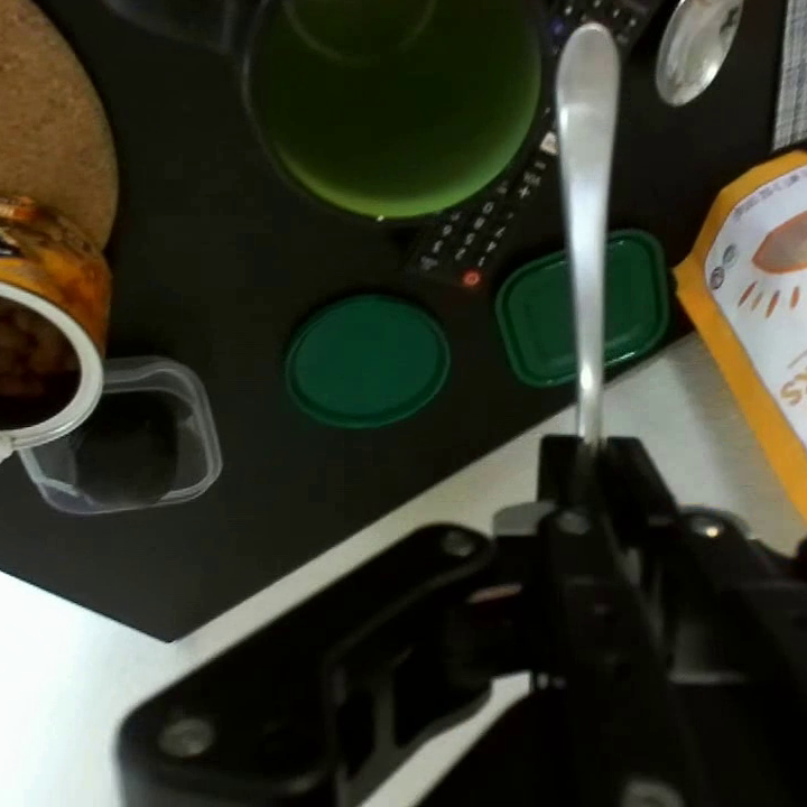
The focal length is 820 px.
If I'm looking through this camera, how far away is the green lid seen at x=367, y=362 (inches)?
around 17.5 inches
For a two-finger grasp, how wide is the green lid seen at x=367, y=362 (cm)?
around 8.8 centimetres
